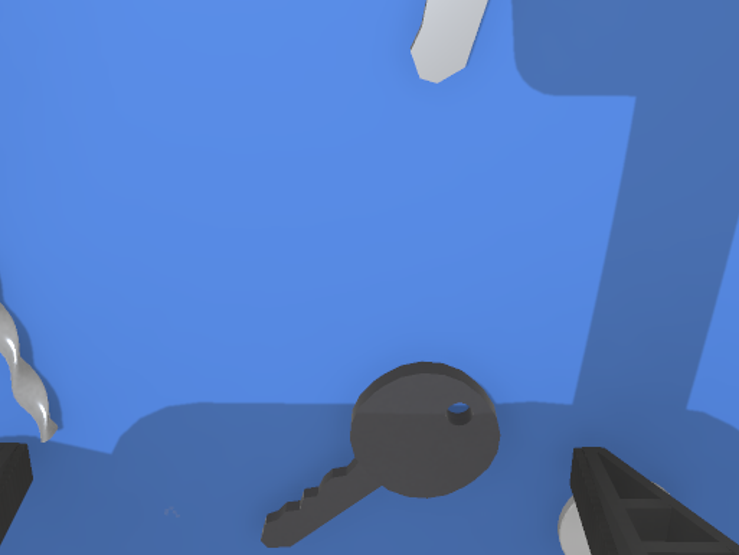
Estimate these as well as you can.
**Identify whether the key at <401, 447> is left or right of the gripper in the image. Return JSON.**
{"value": "right"}

